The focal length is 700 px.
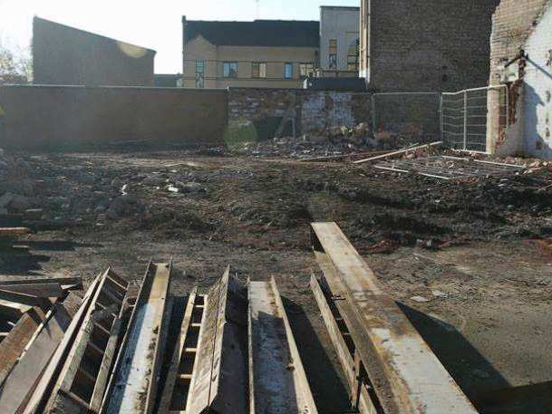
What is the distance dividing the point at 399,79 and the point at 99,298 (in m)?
26.8

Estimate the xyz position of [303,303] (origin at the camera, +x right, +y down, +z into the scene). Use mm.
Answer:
(267, 951, 6914)

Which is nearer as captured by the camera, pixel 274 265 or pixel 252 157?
pixel 274 265

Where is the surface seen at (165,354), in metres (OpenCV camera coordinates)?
(-0.82, 1.09, 5.20)

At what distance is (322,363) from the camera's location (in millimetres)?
5334

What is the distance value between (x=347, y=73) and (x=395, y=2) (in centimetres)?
1954

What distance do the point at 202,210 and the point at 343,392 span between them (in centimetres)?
759

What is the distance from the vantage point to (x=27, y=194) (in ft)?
41.9

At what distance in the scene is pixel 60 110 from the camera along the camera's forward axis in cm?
2762

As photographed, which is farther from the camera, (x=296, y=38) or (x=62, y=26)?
(x=296, y=38)

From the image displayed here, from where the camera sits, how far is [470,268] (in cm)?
861

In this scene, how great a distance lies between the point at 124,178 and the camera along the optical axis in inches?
603

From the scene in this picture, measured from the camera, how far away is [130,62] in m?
43.7

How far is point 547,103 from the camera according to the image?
57.2 feet

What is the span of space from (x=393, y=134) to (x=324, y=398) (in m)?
22.7

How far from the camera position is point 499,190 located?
1329 centimetres

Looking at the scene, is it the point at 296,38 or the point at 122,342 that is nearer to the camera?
the point at 122,342

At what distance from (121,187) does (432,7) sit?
21.5 m

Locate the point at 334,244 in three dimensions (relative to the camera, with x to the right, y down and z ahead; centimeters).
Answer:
(61, 38, 727)

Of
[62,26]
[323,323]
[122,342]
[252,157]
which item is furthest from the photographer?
[62,26]

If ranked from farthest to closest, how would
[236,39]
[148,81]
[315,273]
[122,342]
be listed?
1. [236,39]
2. [148,81]
3. [315,273]
4. [122,342]

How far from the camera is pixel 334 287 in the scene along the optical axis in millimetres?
6015

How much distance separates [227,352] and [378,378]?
1011 mm
